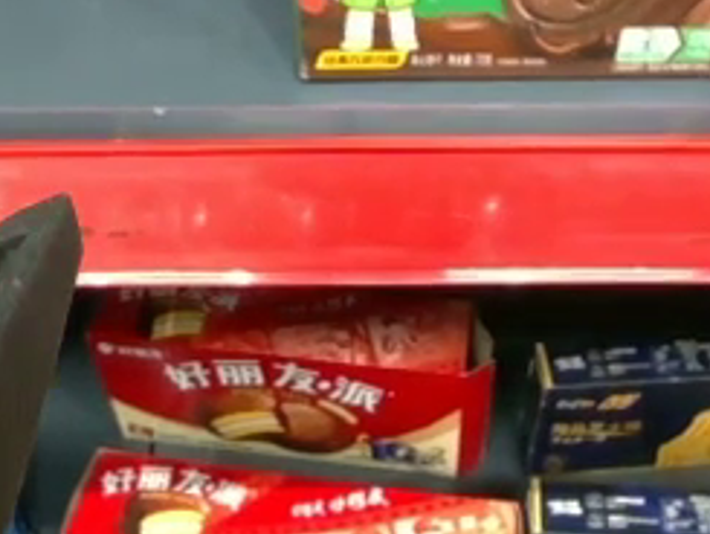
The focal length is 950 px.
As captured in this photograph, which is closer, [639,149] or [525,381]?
[639,149]

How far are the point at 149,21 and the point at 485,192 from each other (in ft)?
0.375

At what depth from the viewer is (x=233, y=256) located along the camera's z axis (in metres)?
0.272

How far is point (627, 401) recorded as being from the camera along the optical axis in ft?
1.854

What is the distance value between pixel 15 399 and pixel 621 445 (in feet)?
1.793

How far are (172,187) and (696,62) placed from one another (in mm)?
143

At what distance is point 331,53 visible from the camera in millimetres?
247

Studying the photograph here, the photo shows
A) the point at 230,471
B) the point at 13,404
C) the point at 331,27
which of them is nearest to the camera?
the point at 13,404

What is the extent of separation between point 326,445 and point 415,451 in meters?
0.057

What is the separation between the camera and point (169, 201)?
26.4 centimetres

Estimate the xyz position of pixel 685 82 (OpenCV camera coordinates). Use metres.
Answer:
(0.087, -0.048, 0.245)

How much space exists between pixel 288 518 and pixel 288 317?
12.3 centimetres

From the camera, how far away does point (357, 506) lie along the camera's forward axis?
494 mm

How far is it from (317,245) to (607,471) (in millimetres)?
410

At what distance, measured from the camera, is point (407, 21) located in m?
0.237

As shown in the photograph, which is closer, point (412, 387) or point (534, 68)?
point (534, 68)

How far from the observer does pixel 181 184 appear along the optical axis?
0.260 meters

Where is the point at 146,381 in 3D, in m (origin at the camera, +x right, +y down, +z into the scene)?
(-0.129, 0.071, 0.589)

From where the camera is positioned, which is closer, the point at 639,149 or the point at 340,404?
the point at 639,149

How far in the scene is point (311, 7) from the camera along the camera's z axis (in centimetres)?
23.7

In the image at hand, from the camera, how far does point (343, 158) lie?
252 millimetres

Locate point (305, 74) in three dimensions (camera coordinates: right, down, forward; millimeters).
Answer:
(-13, -52, 253)

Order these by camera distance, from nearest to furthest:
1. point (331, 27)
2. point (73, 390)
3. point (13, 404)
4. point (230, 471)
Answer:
point (13, 404)
point (331, 27)
point (230, 471)
point (73, 390)
